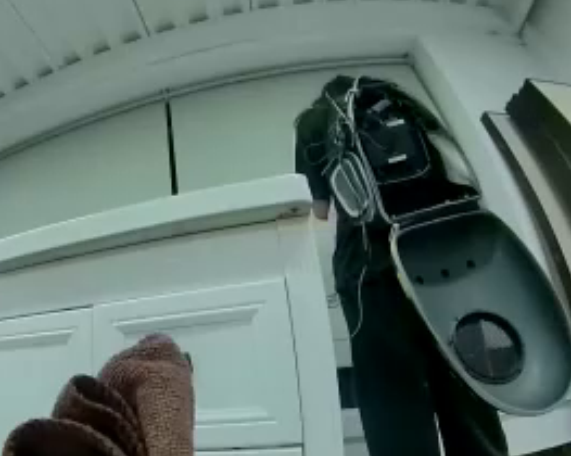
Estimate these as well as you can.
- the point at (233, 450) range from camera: 35.1 cm
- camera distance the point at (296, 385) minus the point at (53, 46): -160.5 cm
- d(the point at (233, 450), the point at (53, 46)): 281.5 cm
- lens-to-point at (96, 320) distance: 41.6 cm
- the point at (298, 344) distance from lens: 42.6 cm
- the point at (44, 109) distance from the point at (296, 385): 275.5 cm
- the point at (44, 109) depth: 213.0 cm
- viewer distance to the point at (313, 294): 46.0 cm
